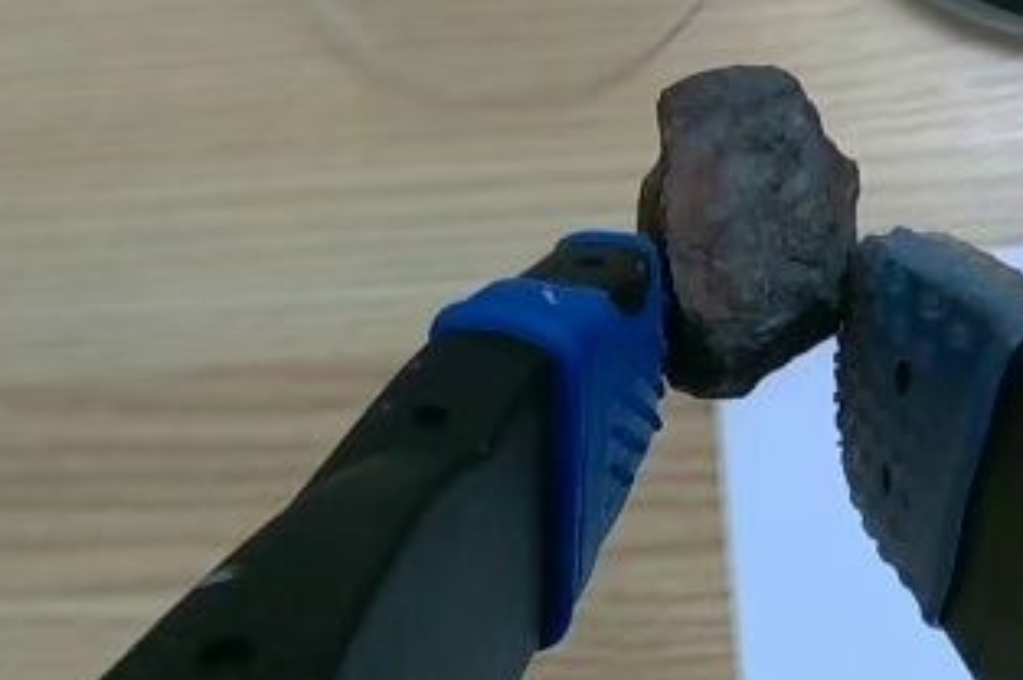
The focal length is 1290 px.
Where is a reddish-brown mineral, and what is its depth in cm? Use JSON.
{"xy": [750, 230], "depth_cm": 12.8}
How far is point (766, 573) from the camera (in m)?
0.22
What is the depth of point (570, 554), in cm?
12.1
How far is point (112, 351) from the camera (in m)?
0.23
